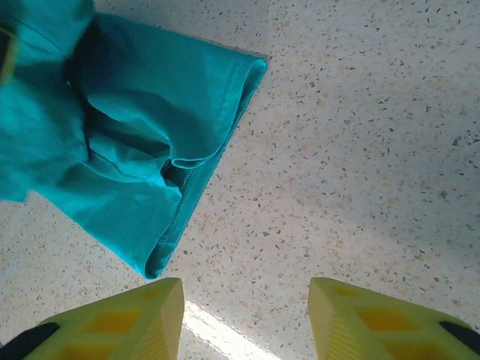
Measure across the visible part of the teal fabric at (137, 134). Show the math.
Real size ≈ 16.5 cm
Endpoints: (18, 73), (211, 172)
Apparent size = √((211 − 18)² + (172 − 73)²) = 217 px
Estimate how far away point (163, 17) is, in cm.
30.2
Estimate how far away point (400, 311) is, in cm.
6.8
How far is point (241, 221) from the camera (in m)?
0.218
